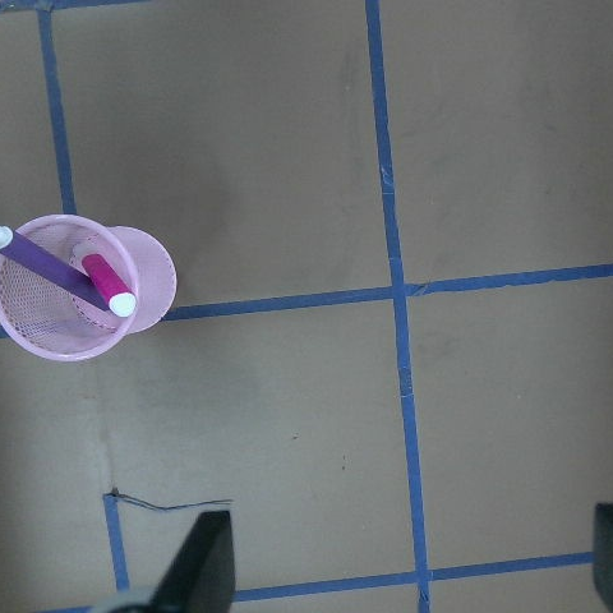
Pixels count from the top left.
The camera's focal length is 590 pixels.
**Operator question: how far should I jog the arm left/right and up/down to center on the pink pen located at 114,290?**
16.6 centimeters left; 4.5 centimeters up.

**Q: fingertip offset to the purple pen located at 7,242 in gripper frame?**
20.7 centimeters left; 7.4 centimeters up; 17.1 centimeters forward.

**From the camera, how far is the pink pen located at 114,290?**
36.3 centimeters.

